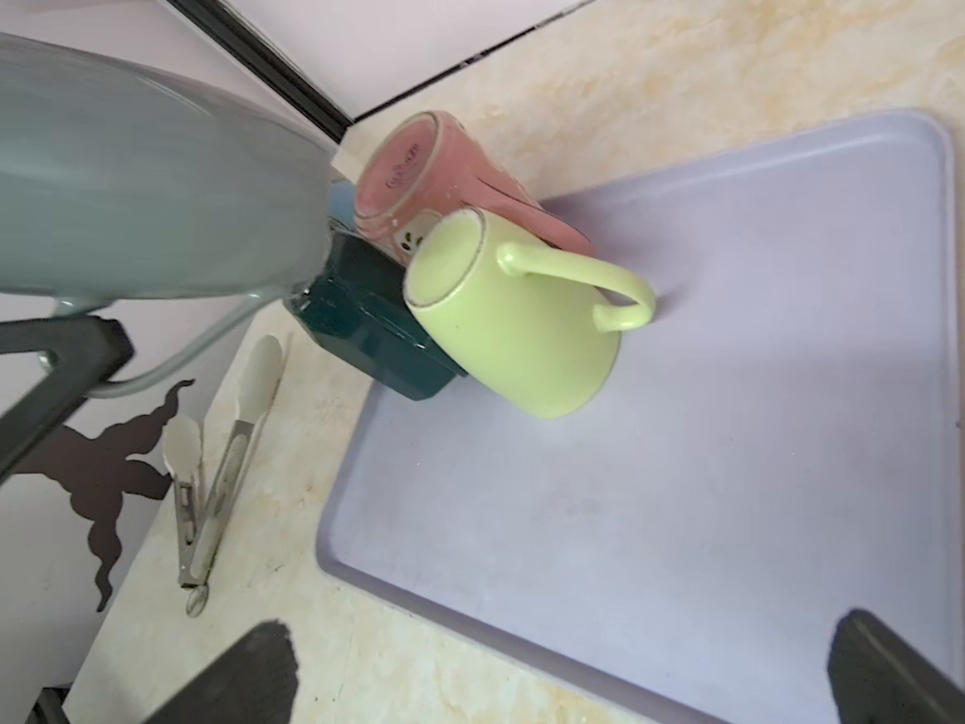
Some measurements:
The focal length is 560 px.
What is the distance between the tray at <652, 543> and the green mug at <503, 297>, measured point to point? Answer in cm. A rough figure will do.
13 centimetres
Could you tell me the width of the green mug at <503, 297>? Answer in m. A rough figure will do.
0.07 metres
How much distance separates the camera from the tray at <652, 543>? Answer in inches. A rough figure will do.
10 inches
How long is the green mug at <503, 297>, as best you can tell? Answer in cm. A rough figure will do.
12 centimetres
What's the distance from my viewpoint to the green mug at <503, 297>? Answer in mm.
269 millimetres
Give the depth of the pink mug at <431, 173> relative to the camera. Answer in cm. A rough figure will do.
31 centimetres
